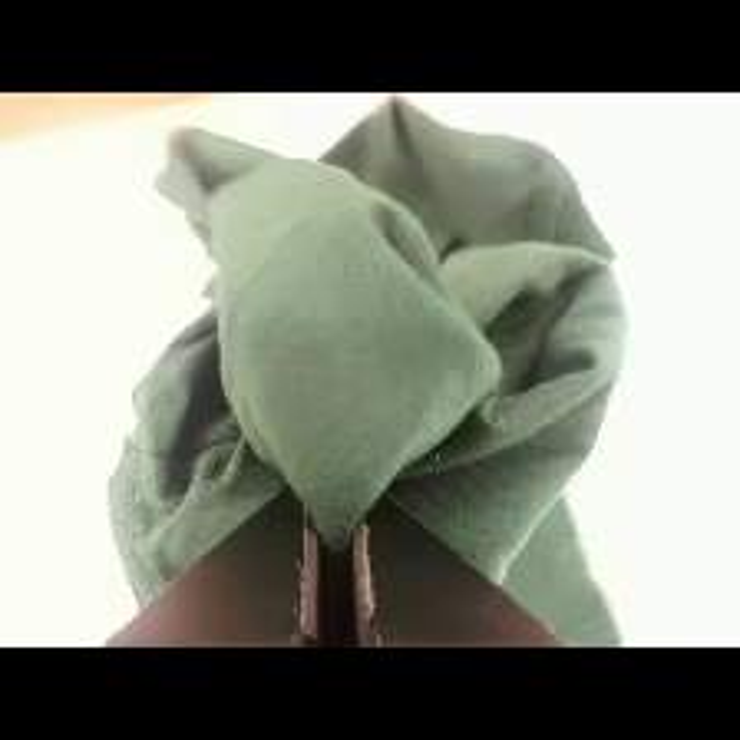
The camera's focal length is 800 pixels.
The surface at <665, 302> and the surface at <708, 232>: distance? (Unit: cm) Just the number.

5.0

If I'm looking through this camera, how far away is the surface at <708, 232>? (Unit: cm) Just the number.

49.1

Depth of the surface at <104, 199> from the viewer? (Unit: cm) Just the number.

57.1

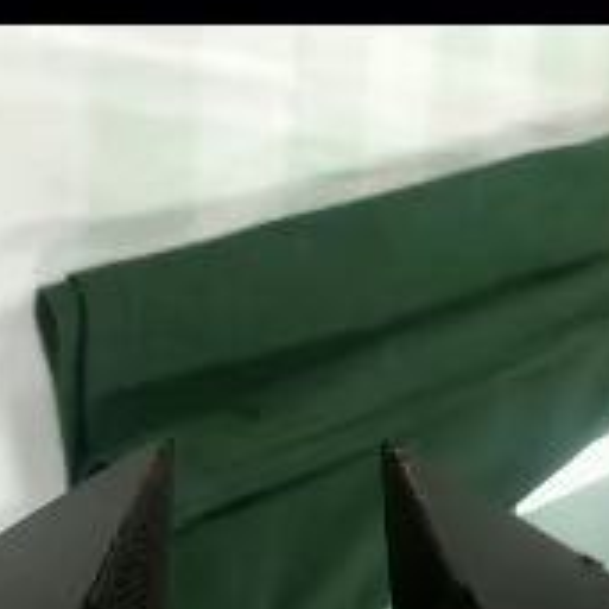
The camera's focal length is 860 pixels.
The surface at <251, 129> and the surface at <201, 550>: distance? (Unit: cm) Just the number.

13.8

If I'm looking through this camera, how far away is the surface at <197, 219>? (Unit: cm) Just the number.

26.6

Depth of the surface at <119, 179> from the viewer? (Unit: cm) Just the number.

24.5

